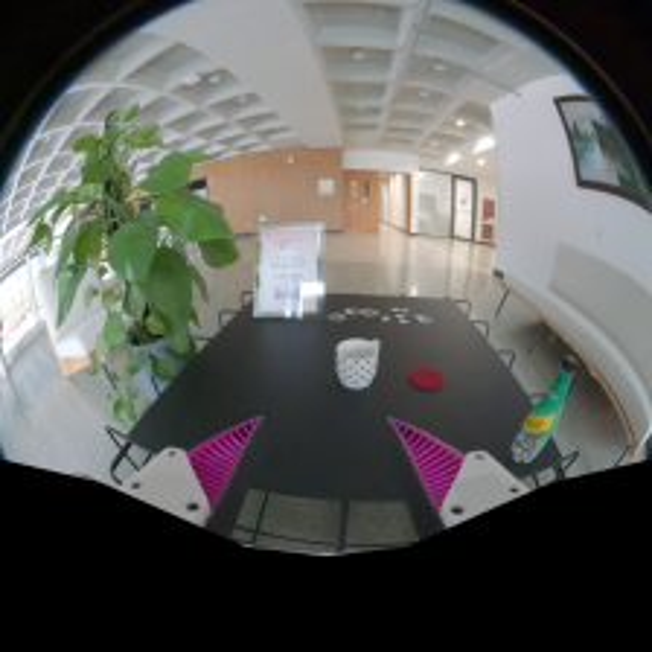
**If the large potted plant seen at (x=144, y=231) were picked up and set down right beside the white sign seen at (x=289, y=275), would it have moved mostly toward the camera or away from the camera?**
Away from the camera

**To give the white cup seen at (x=356, y=362) more sideways clearance from the large potted plant seen at (x=144, y=231), which way should the white cup seen at (x=356, y=362) be slid in the image, left or right?**
Right

**Horizontally in the camera view, the space between the white cup seen at (x=356, y=362) and the large potted plant seen at (x=144, y=231) lies on which side of the white cup seen at (x=356, y=362), left or right?**
Left

